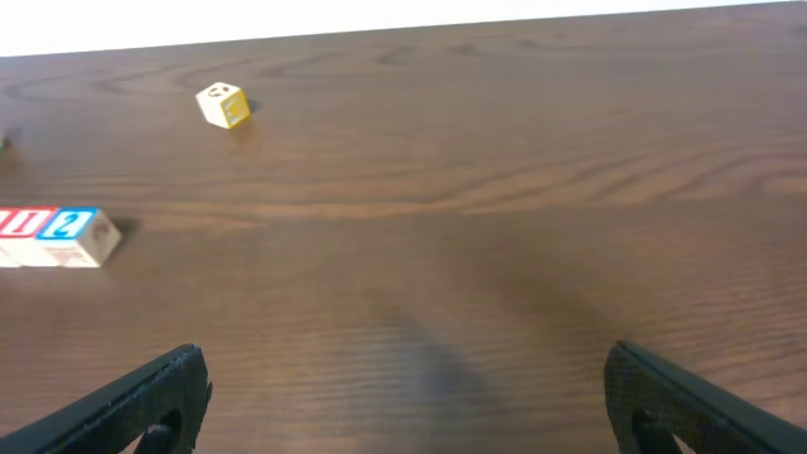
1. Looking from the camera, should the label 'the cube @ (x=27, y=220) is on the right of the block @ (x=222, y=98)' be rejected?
Yes.
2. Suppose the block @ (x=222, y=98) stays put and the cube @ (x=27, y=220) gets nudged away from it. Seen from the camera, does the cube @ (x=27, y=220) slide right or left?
Left.
